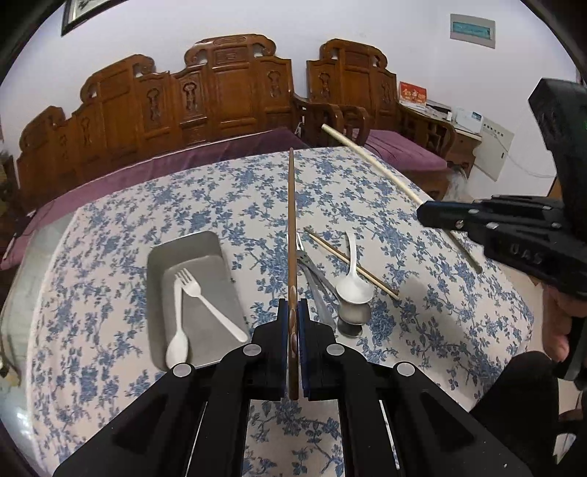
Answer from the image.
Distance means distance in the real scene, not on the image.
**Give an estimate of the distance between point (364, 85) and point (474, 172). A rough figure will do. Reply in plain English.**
Somewhere around 110 centimeters.

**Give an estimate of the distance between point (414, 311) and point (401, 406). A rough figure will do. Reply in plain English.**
Somewhere around 30 centimeters.

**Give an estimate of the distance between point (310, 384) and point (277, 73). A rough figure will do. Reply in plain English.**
Somewhere around 144 centimeters.

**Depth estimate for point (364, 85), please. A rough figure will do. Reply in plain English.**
That's 117 centimeters.

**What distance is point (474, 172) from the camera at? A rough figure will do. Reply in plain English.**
Looks like 130 centimeters.

